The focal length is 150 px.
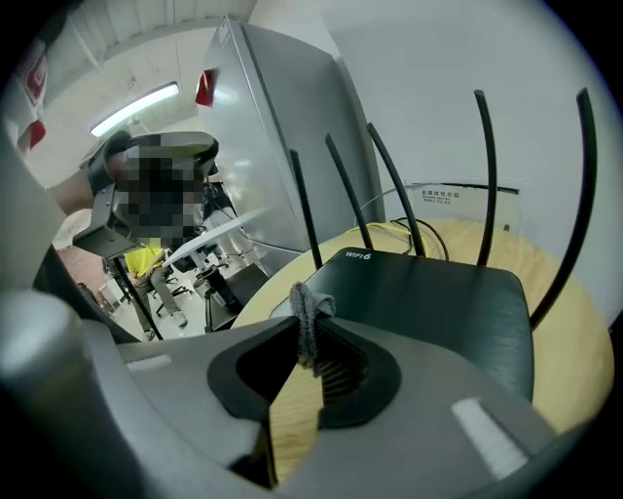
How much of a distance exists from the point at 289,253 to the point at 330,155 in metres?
0.358

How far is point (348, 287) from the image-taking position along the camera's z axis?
0.514 ft

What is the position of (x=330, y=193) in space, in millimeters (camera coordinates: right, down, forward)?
(65, -173, 466)

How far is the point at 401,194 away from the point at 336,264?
12.3cm

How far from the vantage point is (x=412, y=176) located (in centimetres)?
34.2

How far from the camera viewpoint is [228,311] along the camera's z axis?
568 mm

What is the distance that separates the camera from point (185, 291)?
178.8 centimetres

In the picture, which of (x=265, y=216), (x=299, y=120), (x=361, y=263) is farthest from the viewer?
(x=265, y=216)

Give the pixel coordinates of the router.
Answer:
(438, 303)

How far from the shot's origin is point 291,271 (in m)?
0.300

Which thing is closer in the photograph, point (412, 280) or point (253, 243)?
point (412, 280)

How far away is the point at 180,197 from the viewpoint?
123 mm

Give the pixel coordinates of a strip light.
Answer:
[137, 108]

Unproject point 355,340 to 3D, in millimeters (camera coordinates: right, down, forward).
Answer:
(24, 50, 68)

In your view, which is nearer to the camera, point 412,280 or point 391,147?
point 412,280

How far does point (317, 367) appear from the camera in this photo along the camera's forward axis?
96 mm

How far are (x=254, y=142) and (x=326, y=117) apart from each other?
281mm

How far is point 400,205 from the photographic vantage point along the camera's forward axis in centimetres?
41.5

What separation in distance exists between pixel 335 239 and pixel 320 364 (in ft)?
0.997
